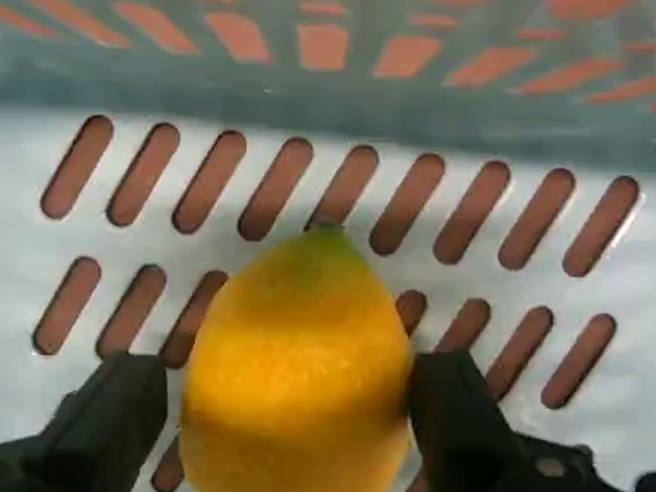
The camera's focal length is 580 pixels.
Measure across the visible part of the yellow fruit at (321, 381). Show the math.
Real size ≈ 4.8 cm
Edges: (188, 377), (405, 385)
Size in pixels = sqrt((405 - 188)^2 + (385 - 377)^2) = 217 px
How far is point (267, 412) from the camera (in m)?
0.115
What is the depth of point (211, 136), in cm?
18.8
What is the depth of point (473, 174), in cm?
19.0
